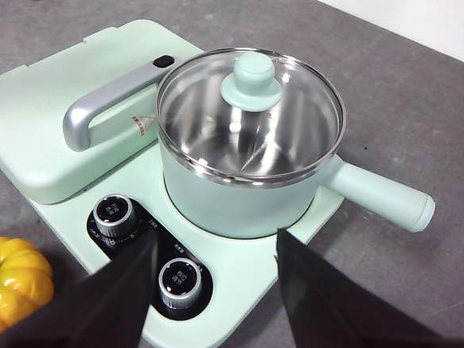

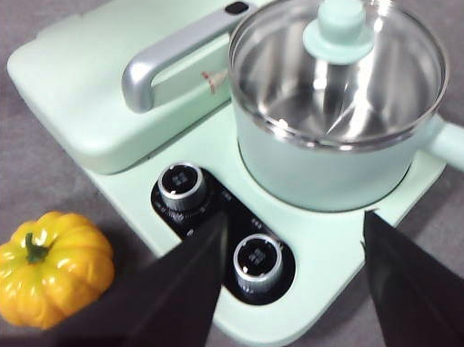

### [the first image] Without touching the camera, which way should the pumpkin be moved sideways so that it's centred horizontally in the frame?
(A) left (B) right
(B) right

